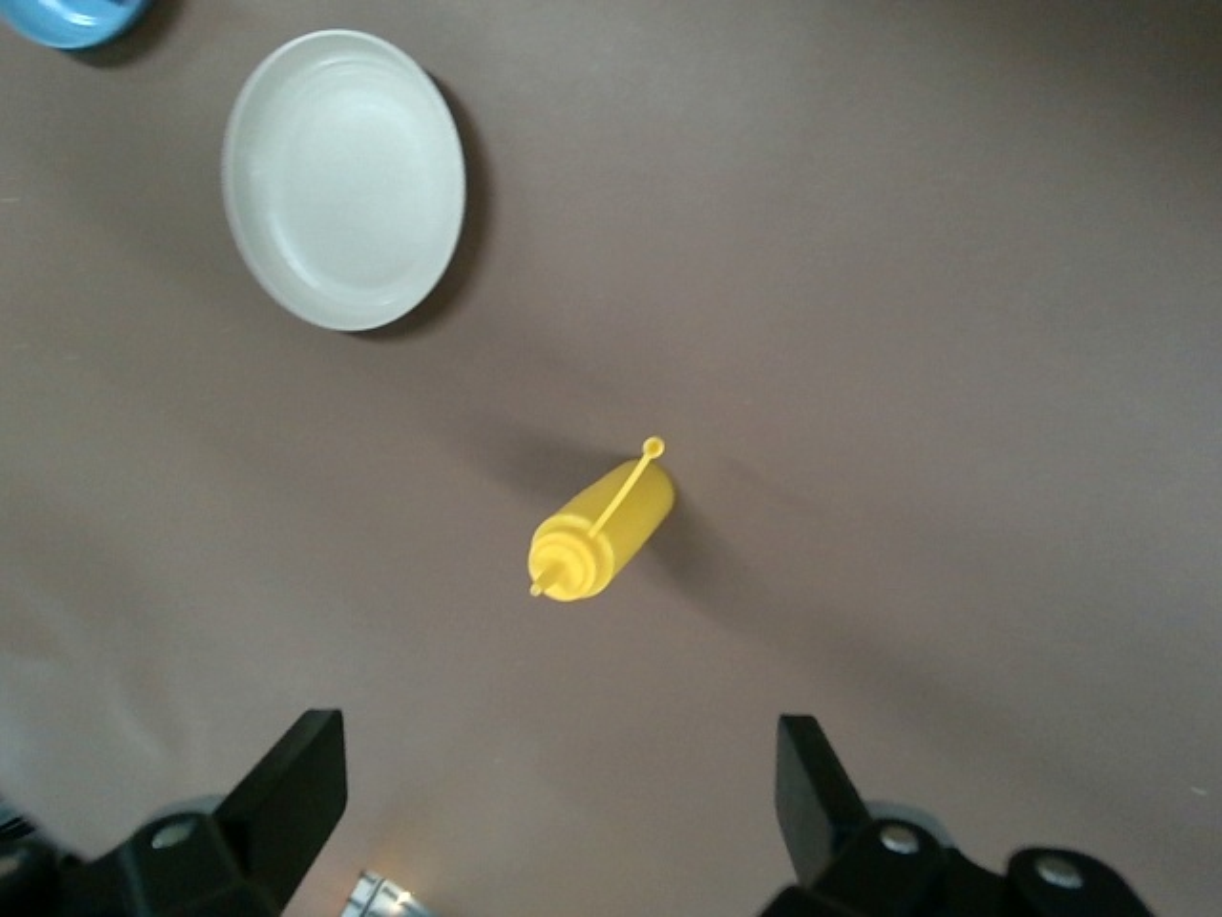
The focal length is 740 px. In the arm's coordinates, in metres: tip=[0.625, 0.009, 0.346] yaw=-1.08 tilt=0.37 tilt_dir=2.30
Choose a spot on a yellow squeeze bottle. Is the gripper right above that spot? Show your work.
Yellow squeeze bottle: at (600, 532)
Where the gripper would land: (781, 450)
Error right in the image ~ -0.073 m
Error up in the image ~ -0.021 m
Image right, in the arm's axes = (cos(yaw), sin(yaw)) = (cos(-1.08), sin(-1.08)) = (0.471, -0.882)
Image up, in the arm's axes = (-sin(yaw), cos(yaw)) = (0.882, 0.471)
Move = error right * image right + error up * image up = -0.073 * (0.471, -0.882) + (-0.021) * (0.882, 0.471) = (-0.053, 0.054) m
Target = tip + move = (0.625, 0.009) + (-0.053, 0.054) = (0.572, 0.063) m
Length of the move = sqrt((-0.053)**2 + 0.054**2) = 0.076 m
Lined up (within 0.02 m)? 0.076 >= 0.02, so no
